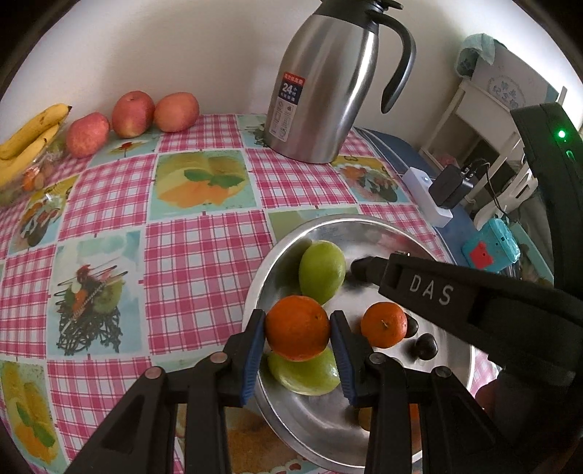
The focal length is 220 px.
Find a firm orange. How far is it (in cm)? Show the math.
Location: (296, 325)
Endpoints: (268, 342), (326, 313)
Span in the image = √((326 − 268)² + (342 − 313)²) = 65 px
Actual span ≈ 3.3 cm
Depth = focal length × actual span / span in the image = 220 × 3.3 / 65 = 11.2 cm
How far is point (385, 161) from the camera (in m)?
0.38
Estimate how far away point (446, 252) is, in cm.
28.7
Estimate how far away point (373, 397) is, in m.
0.06
